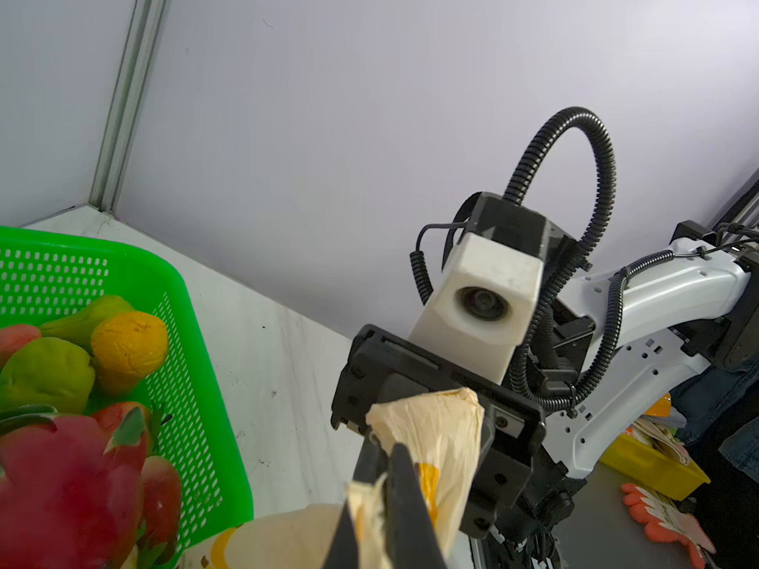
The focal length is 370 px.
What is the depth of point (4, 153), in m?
0.468
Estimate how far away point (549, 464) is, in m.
0.451
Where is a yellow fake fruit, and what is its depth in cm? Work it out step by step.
Position in the image: (129, 339)
Edge pixels: (125, 312), (136, 384)
Size in the image = sqrt((136 - 125)**2 + (384 - 312)**2) = 73 px
Real size ~ 6.8 cm
Distance = focal length * real size / size in the image = 370 * 6.8 / 73 = 34.5 cm
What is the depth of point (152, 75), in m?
0.616
